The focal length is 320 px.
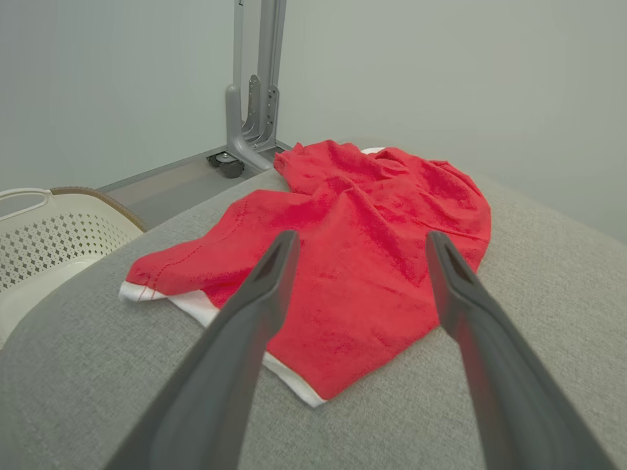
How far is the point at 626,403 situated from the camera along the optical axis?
186mm

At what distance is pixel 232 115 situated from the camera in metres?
0.861

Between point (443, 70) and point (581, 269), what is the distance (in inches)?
21.26

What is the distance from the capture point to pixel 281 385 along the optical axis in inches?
7.33

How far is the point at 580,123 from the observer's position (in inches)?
21.51

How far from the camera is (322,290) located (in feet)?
0.638

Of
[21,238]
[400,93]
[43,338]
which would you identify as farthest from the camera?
[400,93]

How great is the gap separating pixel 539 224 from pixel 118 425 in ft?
1.357

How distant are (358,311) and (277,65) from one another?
2.875ft

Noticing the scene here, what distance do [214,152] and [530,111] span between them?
78.9 cm

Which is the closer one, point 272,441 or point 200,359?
point 200,359

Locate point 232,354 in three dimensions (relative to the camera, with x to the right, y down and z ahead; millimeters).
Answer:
(-17, 25, 70)

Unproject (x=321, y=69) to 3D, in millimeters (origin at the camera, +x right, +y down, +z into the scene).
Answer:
(22, -434, 820)

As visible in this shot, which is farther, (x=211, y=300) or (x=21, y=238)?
(x=21, y=238)

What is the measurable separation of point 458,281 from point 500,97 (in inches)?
27.71

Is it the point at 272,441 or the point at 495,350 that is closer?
the point at 495,350

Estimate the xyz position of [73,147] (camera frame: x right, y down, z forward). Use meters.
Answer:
(-0.445, -0.164, 0.628)

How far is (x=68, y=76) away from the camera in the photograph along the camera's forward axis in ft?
1.832

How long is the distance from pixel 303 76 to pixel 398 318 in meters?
0.821

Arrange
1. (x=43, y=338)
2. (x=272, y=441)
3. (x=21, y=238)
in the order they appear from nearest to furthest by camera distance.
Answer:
(x=272, y=441) < (x=43, y=338) < (x=21, y=238)

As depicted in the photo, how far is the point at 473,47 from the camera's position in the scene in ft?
1.959

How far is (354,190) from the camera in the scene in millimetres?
253

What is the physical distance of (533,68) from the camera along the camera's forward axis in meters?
0.554
